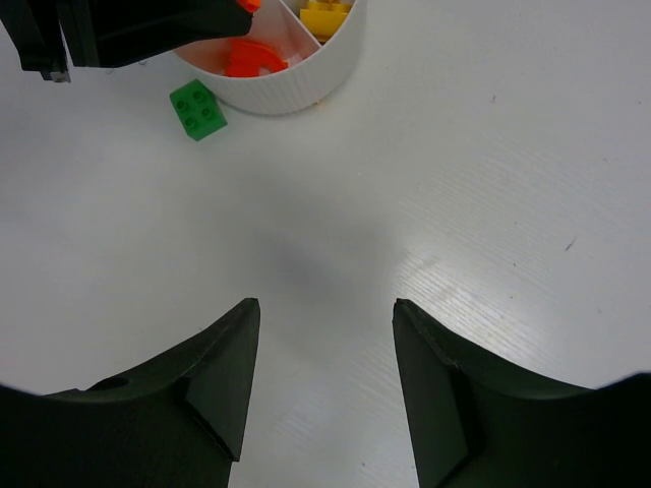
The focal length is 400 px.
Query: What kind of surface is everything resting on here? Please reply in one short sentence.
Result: Everything is resting on a smooth, pale white or grey surface with a few small marks.
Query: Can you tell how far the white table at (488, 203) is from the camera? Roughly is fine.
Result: Estimated at 32 centimeters.
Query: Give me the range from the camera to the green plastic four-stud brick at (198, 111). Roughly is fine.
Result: About 33 centimeters from the camera.
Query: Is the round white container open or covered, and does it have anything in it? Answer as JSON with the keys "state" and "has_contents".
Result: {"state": "open", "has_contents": true}
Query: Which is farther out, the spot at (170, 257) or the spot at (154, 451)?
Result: The spot at (170, 257), I'd say.
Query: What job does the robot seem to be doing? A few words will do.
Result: Sorting toy pieces into a container, it seems
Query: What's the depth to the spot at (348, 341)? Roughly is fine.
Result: Roughly 33 centimeters from the viewpoint.
